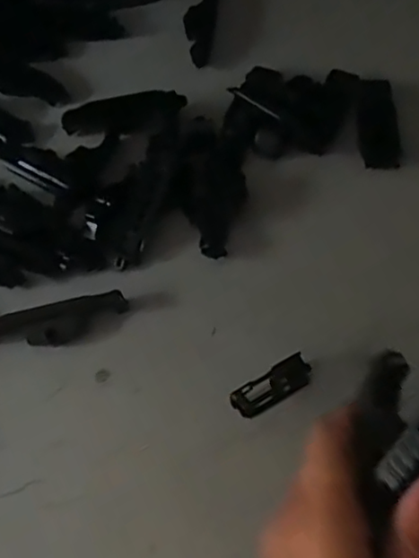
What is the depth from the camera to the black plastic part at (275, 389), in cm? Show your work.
Edges: (234, 408), (308, 363)
Real size across the line of sight ≈ 4.3 cm
Size in the image = √((308 - 234)² + (408 - 363)²) = 87 px
Focal length ≈ 630 px
Distance = focal length · real size / size in the image = 630 · 4.3 / 87 = 31.1 cm
